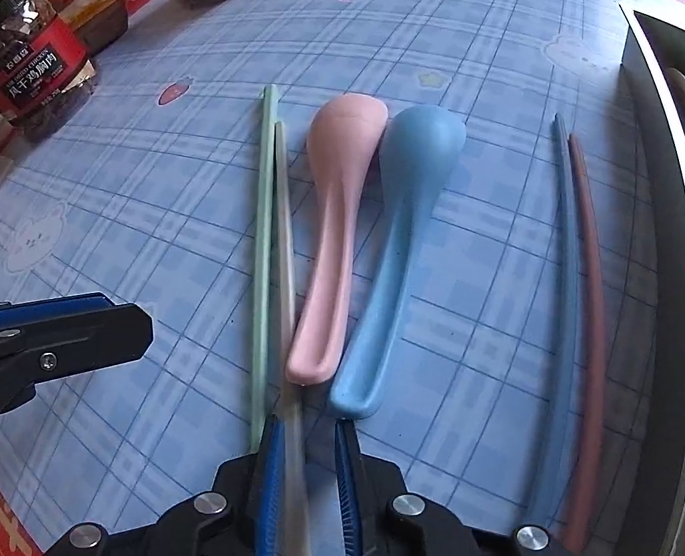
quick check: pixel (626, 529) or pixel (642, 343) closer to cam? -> pixel (626, 529)
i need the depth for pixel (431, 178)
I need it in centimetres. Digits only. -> 15.0
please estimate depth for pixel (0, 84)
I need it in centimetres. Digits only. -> 22.0
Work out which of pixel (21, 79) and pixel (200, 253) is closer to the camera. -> pixel (200, 253)
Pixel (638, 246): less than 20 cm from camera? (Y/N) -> Y.
